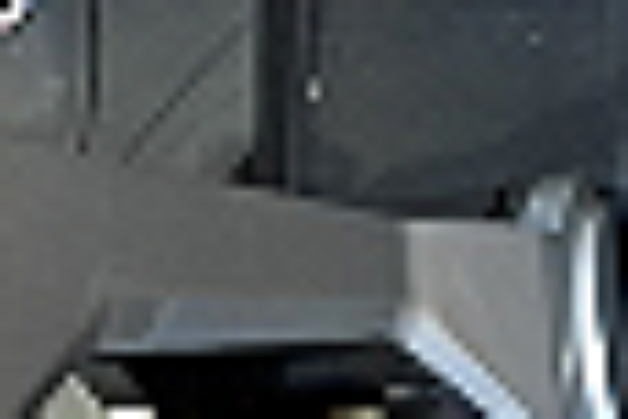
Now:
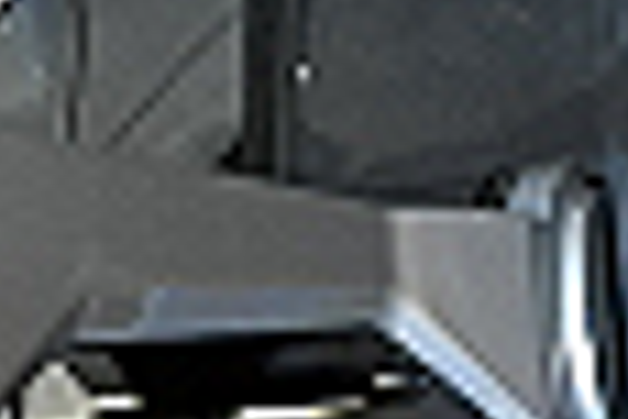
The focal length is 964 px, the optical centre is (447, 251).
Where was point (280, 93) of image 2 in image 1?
[291, 105]
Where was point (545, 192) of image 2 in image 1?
[556, 204]
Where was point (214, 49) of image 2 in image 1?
[225, 60]
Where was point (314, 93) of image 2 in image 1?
[325, 105]
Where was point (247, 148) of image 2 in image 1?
[259, 161]
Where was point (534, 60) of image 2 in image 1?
[545, 72]
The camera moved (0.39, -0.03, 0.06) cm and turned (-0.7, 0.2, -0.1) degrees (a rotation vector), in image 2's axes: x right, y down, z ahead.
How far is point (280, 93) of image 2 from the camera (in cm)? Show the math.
Same point in image 1: (291, 105)
Lens distortion: small
With the camera's turn undone = (291, 105) rotated by (0.7, -0.2, 0.1) degrees = (288, 93)
Disparity in x = 288 − 280 = 8 px, too small to triangulate
Estimated depth ≈ 52.4 cm
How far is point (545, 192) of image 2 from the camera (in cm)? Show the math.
Same point in image 1: (556, 204)
Lens distortion: small
With the camera's turn undone = (556, 204) rotated by (0.7, -0.2, 0.1) degrees = (553, 192)
Disparity in x = 553 − 545 = 8 px, too small to triangulate
Estimated depth ≈ 35.5 cm
